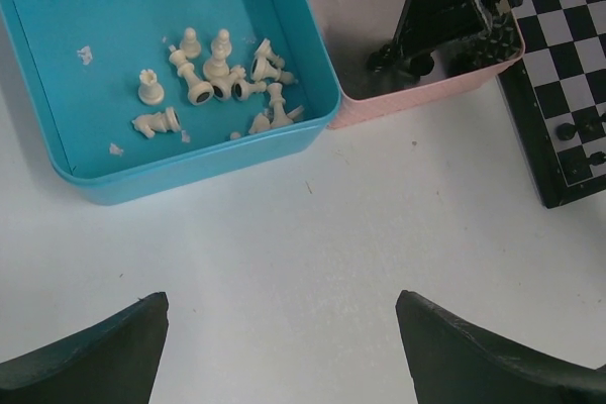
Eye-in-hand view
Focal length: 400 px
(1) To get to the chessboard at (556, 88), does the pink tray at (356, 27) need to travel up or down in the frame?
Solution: down
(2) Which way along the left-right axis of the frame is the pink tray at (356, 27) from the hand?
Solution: right
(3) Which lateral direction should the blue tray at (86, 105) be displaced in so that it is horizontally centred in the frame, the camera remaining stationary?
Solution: right
